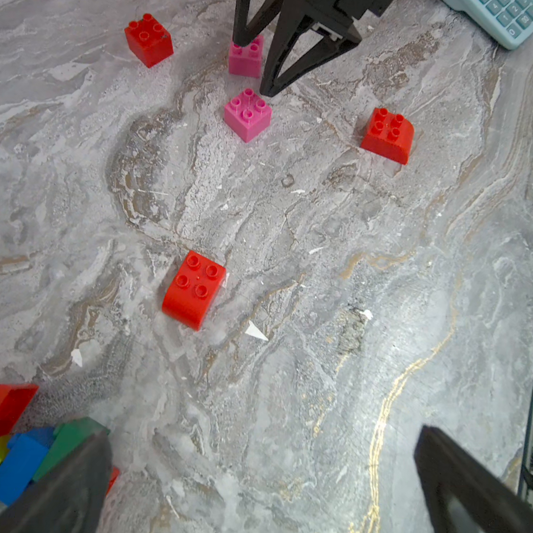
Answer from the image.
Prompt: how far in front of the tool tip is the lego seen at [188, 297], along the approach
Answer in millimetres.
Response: Roughly 133 millimetres.

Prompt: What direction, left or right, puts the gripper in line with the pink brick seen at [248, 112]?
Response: Left for the pink brick seen at [248, 112].

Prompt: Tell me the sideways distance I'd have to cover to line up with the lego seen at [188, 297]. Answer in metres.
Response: Just about 0.054 metres to the left.

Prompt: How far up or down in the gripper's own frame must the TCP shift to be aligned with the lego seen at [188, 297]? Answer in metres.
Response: The up/down move of the end effector in its own frame that lines it up with the lego seen at [188, 297] is 0.037 metres down.

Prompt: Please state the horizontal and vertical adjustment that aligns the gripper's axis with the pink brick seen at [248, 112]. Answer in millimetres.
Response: You'd move 13 millimetres to the left and 72 millimetres up.

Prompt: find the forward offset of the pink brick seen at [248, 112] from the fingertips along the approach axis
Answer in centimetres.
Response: About 24.6 centimetres.

